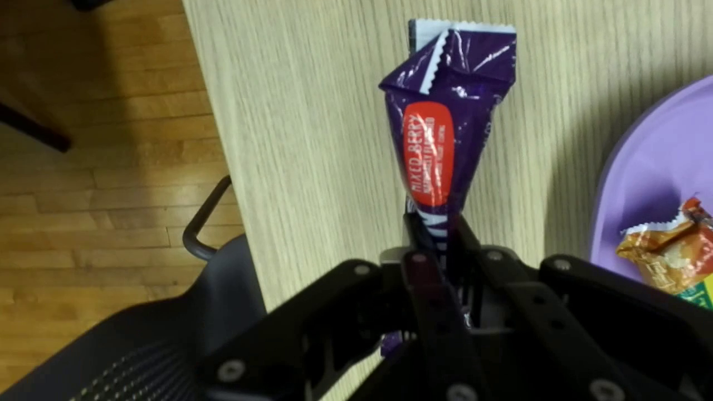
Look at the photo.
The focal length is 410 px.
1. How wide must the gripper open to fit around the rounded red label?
To grasp the rounded red label, the gripper must open about 1.7 centimeters.
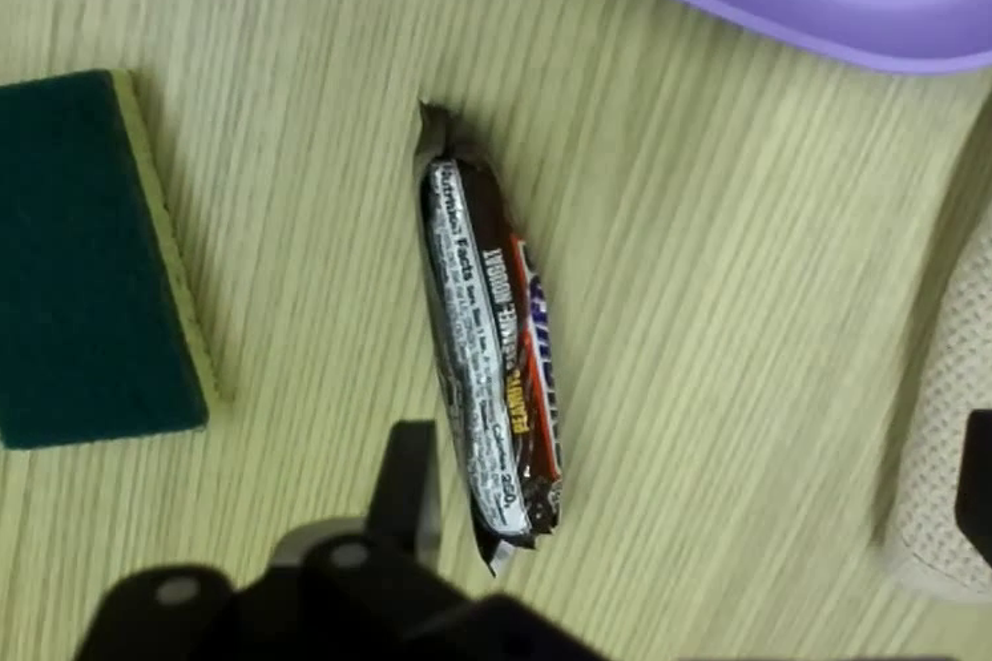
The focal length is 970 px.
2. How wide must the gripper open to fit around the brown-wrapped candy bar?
To grasp the brown-wrapped candy bar, the gripper must open about 3.4 centimeters.
